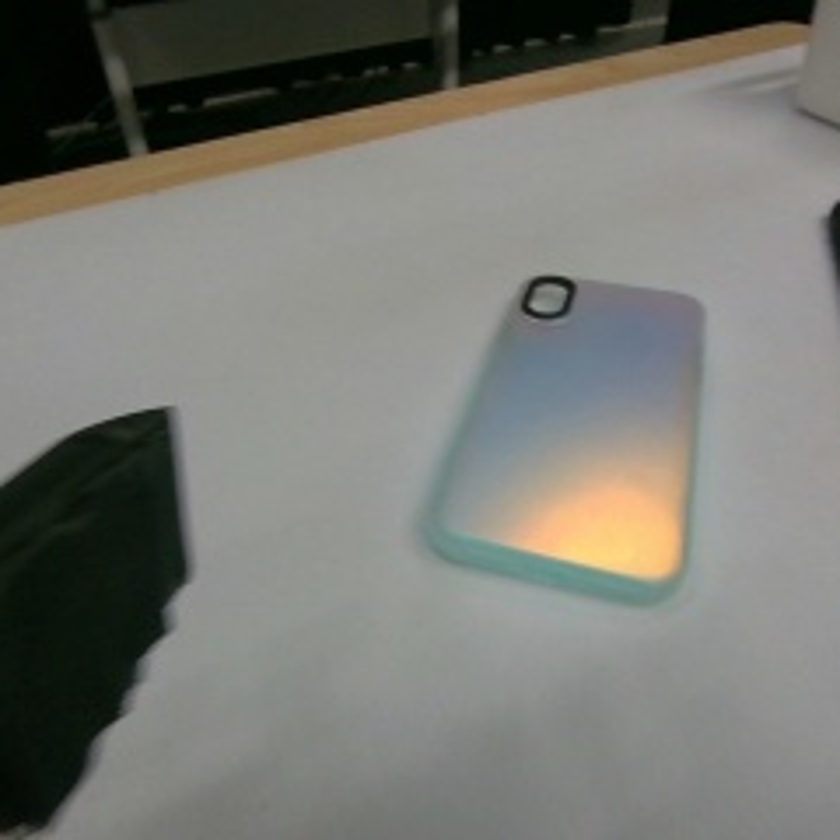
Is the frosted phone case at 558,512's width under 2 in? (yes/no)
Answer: no
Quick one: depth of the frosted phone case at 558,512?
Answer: Somewhere near 22 cm.
